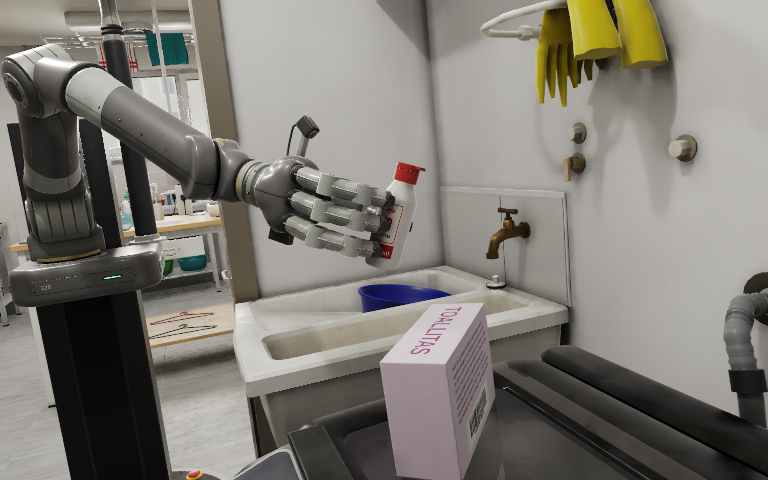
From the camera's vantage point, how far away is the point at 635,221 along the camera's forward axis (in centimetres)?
77.0

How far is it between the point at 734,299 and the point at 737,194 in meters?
0.12

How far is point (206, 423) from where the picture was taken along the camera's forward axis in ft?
8.32

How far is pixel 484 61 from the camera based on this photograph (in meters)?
1.07

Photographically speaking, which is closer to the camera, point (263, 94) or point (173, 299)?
point (263, 94)

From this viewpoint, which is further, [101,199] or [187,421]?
[187,421]

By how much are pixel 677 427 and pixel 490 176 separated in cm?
67.8

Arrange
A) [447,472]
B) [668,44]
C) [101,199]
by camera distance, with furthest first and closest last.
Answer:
[101,199], [668,44], [447,472]

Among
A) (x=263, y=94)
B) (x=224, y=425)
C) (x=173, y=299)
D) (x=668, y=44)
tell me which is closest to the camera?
(x=668, y=44)

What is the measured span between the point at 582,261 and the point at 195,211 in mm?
5311

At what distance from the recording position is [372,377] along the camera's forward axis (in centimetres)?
82.8

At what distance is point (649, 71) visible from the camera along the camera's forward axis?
0.71 metres

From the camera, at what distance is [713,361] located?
2.245ft

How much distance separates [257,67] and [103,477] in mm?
1100

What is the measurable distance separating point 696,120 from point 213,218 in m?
2.86

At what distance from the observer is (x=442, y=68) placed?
4.068 feet

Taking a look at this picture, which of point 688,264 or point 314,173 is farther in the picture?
point 688,264

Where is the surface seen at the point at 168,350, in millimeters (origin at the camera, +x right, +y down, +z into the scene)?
(-1443, 740, 3658)

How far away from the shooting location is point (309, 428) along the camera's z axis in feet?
1.91

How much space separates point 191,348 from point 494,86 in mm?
3169

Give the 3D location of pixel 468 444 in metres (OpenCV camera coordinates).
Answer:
(0.077, 0.185, 0.495)

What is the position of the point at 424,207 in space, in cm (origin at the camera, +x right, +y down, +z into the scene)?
(9.8, -7.9, 132.5)

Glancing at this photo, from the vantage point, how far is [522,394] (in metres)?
0.61
